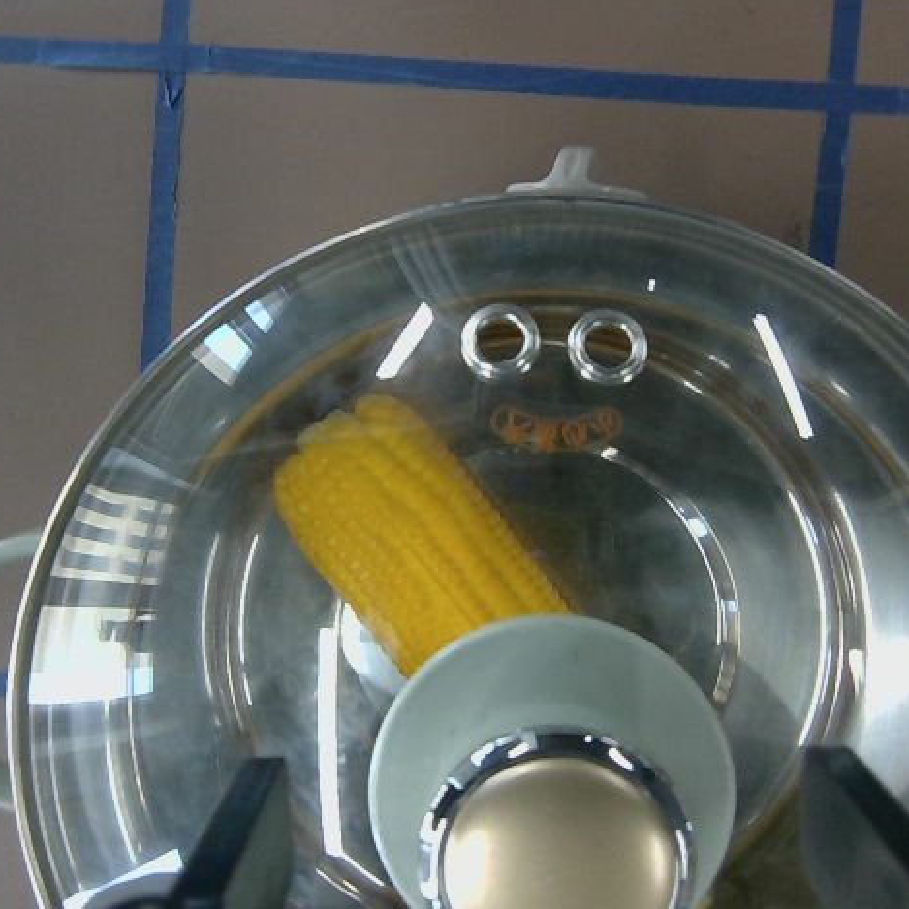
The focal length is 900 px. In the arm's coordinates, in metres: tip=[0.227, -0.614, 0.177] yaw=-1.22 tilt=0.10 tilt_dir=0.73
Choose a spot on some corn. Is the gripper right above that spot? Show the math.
Corn: at (380, 502)
Spot straight below the gripper: (541, 774)
Gap right in the picture ≈ -0.040 m
Gap up in the picture ≈ 0.043 m
Picture right, in the arm's axes = (cos(yaw), sin(yaw)) = (cos(-1.22), sin(-1.22)) = (0.344, -0.939)
Picture up, in the arm's axes = (-sin(yaw), cos(yaw)) = (0.939, 0.344)
Move = gap right * picture right + gap up * picture up = -0.040 * (0.344, -0.939) + 0.043 * (0.939, 0.344) = (0.027, 0.052) m
New position = tip + move = (0.227, -0.614) + (0.027, 0.052) = (0.254, -0.562) m
Length of the move = sqrt(0.027^2 + 0.052^2) = 0.059 m
Lined up (within 0.02 m)? 0.059 >= 0.02, so no
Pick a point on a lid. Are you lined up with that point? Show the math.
Lid: at (733, 464)
Spot straight below the gripper: (541, 774)
Gap right in the picture ≈ 0.064 m
Gap up in the picture ≈ 0.051 m
Picture right, in the arm's axes = (cos(yaw), sin(yaw)) = (cos(-1.22), sin(-1.22)) = (0.344, -0.939)
Picture up, in the arm's axes = (-sin(yaw), cos(yaw)) = (0.939, 0.344)
Move = gap right * picture right + gap up * picture up = 0.064 * (0.344, -0.939) + 0.051 * (0.939, 0.344) = (0.070, -0.043) m
New position = tip + move = (0.227, -0.614) + (0.070, -0.043) = (0.297, -0.657) m
Length of the move = sqrt(0.070^2 + (-0.043)^2) = 0.082 m
Lined up (within 0.02 m)? 0.082 >= 0.02, so no
